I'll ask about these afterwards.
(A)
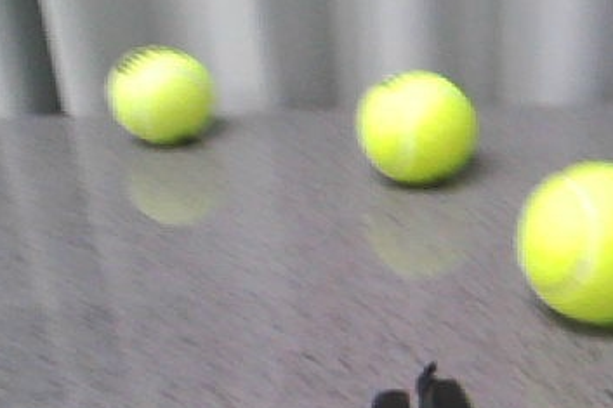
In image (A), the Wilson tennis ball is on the left.
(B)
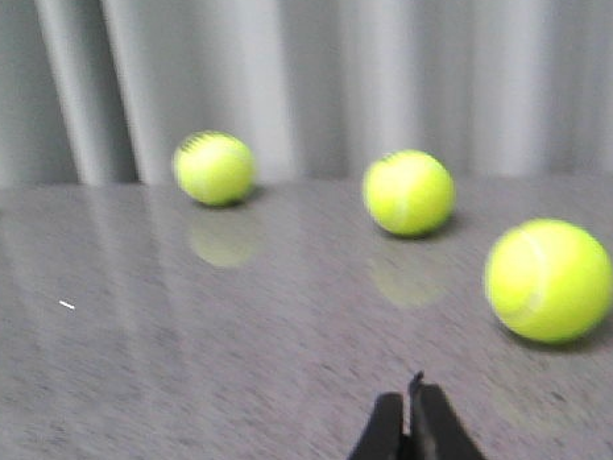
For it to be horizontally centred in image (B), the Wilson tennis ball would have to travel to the right.
